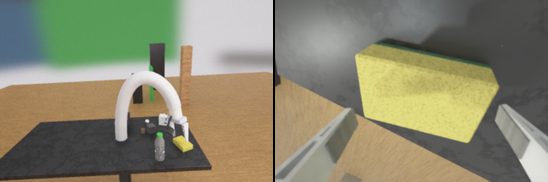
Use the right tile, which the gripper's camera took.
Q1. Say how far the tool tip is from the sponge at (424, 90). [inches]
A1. 0.8 in away.

